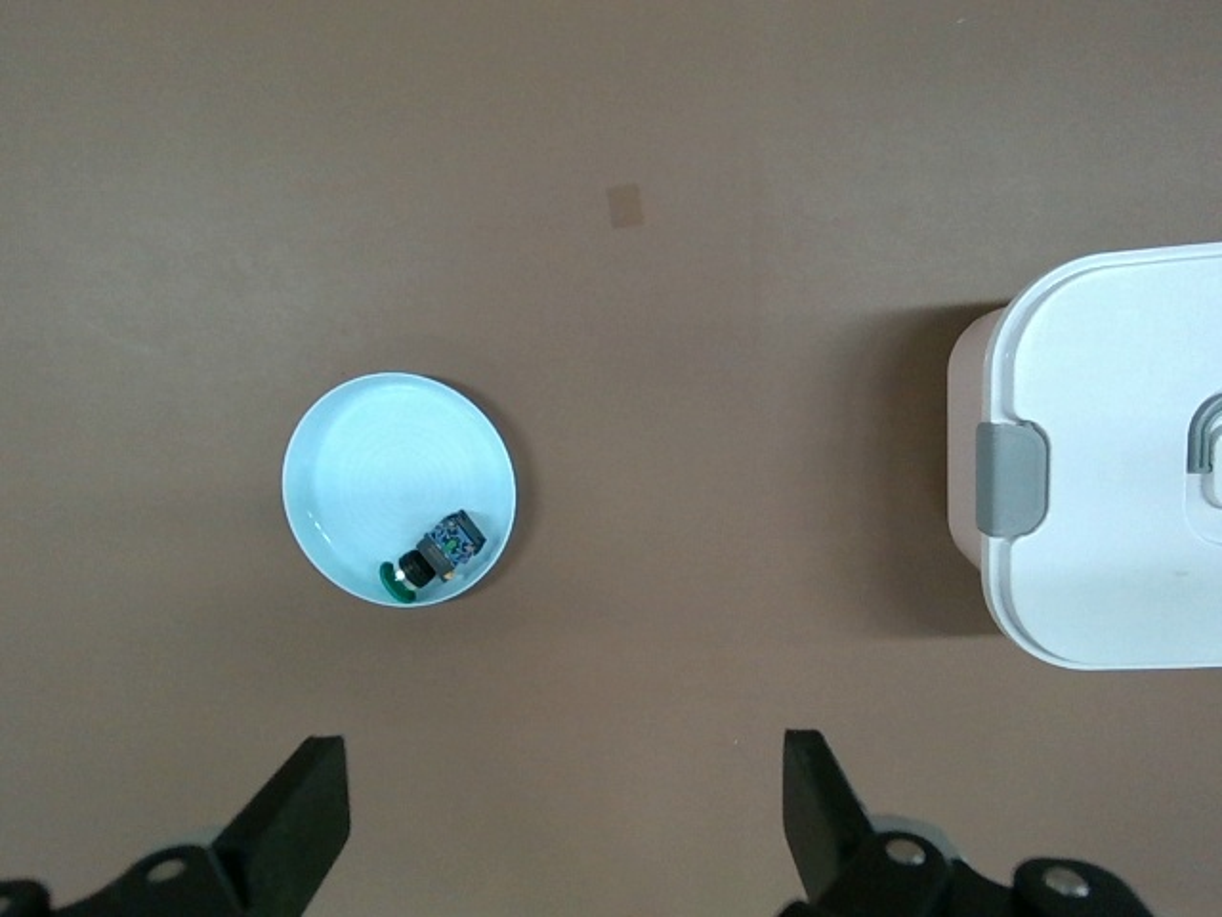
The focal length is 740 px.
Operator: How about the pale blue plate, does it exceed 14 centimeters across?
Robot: Yes
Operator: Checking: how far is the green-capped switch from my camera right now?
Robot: Somewhere near 57 centimeters.
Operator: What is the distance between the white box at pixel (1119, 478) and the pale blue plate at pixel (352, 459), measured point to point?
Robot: About 52 centimeters apart.
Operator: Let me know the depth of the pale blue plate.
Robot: 59 centimeters, roughly.
